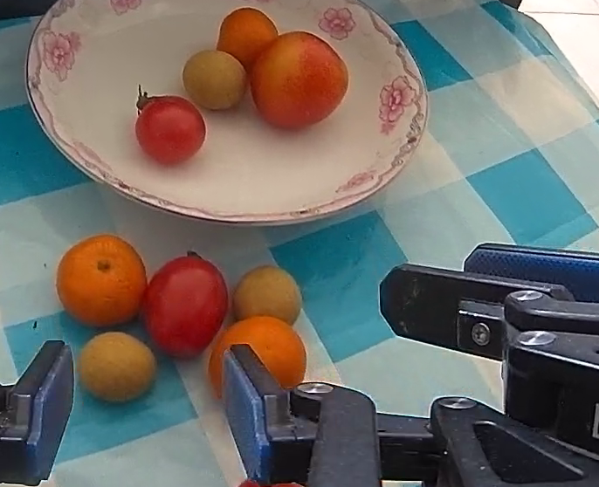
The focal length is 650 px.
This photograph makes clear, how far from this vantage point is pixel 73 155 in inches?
9.15

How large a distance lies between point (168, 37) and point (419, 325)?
0.739ft

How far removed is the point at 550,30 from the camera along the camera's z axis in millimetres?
971

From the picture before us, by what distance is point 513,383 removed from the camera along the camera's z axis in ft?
0.35

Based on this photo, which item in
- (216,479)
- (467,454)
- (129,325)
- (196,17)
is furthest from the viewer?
(196,17)

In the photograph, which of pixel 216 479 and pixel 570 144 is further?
pixel 570 144

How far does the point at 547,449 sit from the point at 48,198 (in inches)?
8.96

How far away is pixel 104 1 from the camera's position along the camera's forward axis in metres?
0.30

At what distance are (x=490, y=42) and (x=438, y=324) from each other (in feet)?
0.95

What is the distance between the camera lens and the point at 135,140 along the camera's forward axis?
27.7 centimetres

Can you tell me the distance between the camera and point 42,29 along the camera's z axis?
0.888ft

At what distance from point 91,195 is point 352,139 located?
12.2 centimetres

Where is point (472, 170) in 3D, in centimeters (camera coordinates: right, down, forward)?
(9.0, -3.6, 32.4)

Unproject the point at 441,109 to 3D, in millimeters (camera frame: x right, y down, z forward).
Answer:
(79, -71, 346)

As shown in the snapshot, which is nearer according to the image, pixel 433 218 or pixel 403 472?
pixel 403 472

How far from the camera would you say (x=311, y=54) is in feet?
0.90

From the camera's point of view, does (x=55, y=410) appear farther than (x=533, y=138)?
No

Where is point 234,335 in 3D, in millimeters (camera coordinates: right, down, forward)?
(-21, 31, 218)

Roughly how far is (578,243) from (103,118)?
239mm

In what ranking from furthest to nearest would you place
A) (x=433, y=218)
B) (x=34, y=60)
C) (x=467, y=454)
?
(x=433, y=218) → (x=34, y=60) → (x=467, y=454)

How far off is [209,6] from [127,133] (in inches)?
4.05

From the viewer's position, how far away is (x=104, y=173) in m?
0.23

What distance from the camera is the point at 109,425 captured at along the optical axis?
214 mm
